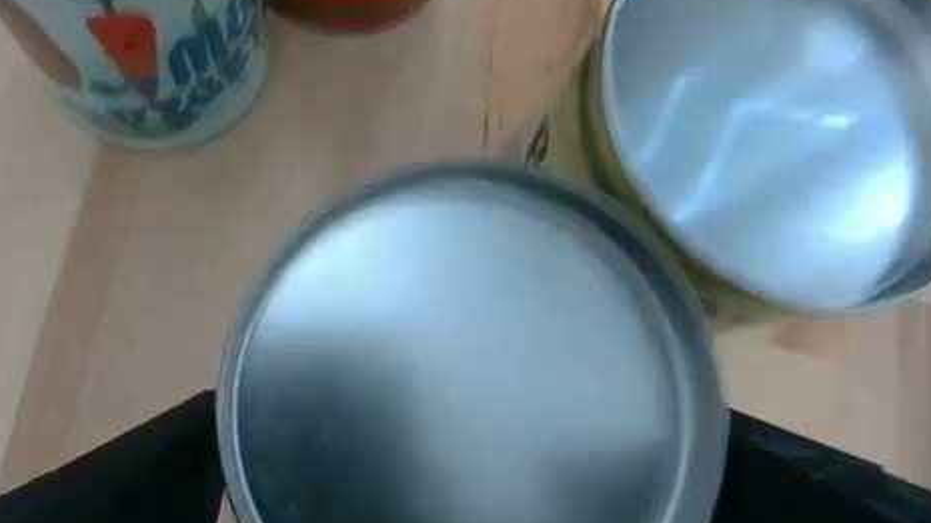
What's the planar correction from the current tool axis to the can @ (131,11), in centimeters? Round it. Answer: Left by 6 centimeters and up by 6 centimeters.
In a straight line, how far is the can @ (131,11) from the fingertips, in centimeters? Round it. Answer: Approx. 10 centimeters.
